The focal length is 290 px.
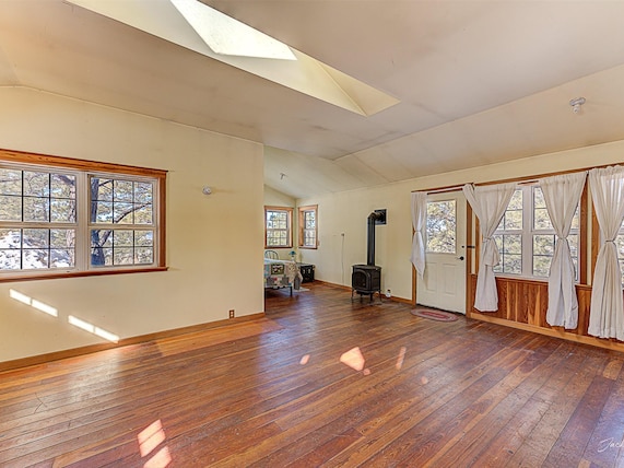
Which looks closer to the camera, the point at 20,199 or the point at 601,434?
the point at 601,434

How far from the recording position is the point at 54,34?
7.20 feet

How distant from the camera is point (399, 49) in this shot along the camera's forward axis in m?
2.25

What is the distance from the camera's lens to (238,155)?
14.3 ft

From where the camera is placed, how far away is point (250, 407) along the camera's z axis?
224 centimetres

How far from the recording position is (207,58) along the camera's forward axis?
2.41 meters

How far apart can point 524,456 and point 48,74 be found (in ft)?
15.6

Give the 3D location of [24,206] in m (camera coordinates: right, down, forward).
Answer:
(-2.92, -0.28, 3.07)

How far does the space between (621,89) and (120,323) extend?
579 cm

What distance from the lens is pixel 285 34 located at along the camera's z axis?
2137mm

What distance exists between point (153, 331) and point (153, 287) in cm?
56

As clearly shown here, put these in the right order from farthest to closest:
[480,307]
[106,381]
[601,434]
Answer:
[480,307] → [106,381] → [601,434]

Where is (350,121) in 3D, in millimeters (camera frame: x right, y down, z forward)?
(511, -1460, 3735)

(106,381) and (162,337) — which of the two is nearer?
(106,381)

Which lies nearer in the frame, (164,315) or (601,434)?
(601,434)

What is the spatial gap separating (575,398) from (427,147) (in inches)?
135

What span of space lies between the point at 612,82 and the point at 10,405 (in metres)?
5.85

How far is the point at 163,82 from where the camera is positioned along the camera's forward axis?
9.26 feet

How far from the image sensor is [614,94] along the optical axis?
8.83 ft

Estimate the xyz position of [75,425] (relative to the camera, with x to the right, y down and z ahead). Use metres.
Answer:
(-1.64, 1.34, 2.08)

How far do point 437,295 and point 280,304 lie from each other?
2.90m

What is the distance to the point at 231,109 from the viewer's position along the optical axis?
11.1 ft

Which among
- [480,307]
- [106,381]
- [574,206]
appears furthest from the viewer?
[480,307]
